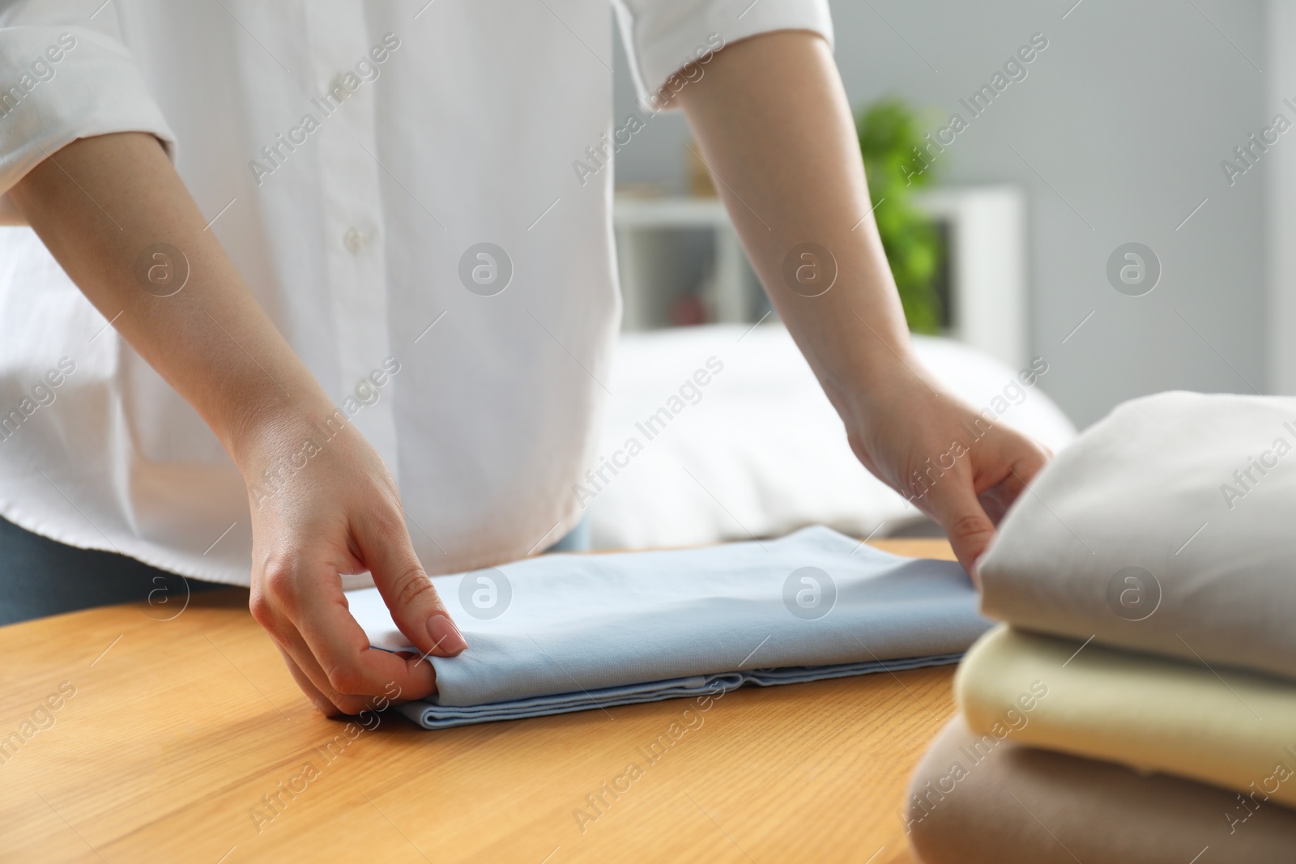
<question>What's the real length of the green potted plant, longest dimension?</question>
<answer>0.45 meters</answer>
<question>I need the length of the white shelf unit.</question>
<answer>0.79 meters</answer>
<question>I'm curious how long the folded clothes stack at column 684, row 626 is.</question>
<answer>0.34 meters</answer>
